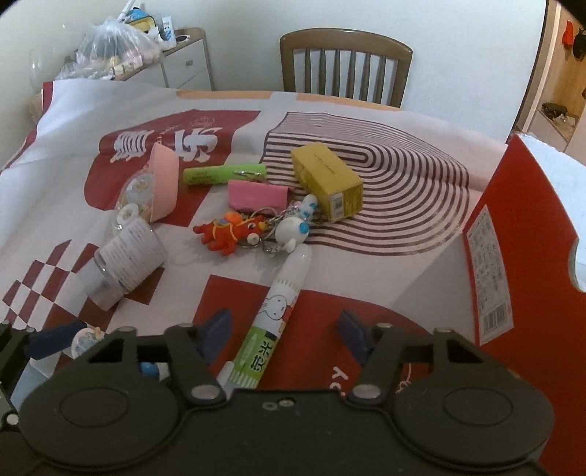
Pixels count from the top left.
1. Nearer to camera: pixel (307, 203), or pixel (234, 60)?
pixel (307, 203)
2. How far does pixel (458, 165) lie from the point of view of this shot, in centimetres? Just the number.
24.1
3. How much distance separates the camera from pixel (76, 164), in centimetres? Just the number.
30.5
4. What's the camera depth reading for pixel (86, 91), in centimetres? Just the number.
41.2
